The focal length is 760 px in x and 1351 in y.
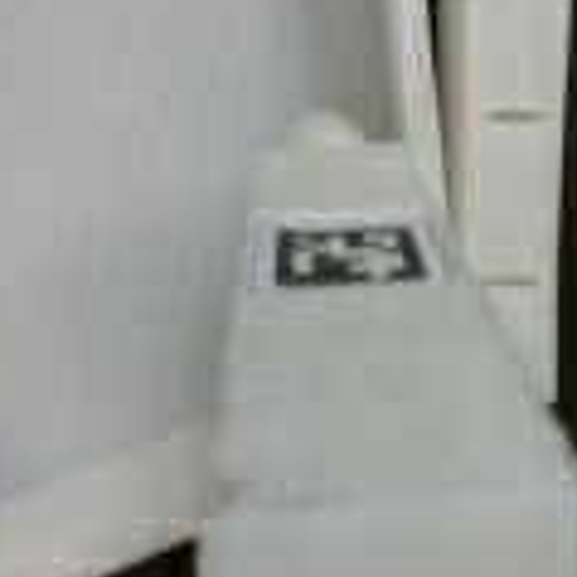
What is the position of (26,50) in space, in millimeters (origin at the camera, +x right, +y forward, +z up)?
(-61, 182, 31)

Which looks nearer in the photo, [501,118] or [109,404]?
[501,118]

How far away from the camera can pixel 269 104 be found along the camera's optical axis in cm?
18.4

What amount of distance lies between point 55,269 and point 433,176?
92 mm

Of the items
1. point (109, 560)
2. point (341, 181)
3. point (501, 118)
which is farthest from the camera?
point (109, 560)

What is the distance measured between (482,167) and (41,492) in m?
0.117

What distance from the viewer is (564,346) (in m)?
0.193

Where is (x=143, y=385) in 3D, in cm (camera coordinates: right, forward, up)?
(-3.6, 19.3, -1.4)

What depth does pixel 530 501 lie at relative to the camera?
0.067 meters

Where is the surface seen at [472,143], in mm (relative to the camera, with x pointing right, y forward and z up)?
(39, 159, 17)

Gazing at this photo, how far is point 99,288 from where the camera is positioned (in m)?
0.190

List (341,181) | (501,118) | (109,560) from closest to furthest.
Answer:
(341,181) < (501,118) < (109,560)

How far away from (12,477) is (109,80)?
6.2 cm

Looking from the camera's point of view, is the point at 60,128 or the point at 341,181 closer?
the point at 341,181

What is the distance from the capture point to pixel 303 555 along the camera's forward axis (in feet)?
0.206

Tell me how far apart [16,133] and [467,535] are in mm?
143

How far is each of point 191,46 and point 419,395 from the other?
11.3 cm

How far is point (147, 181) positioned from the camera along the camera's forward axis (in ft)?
0.612

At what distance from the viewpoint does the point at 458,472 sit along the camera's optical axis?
0.074 m

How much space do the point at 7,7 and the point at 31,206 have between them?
0.026 m

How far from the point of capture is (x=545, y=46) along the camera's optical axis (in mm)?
155

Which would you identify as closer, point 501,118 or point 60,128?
point 501,118

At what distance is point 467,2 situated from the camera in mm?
156
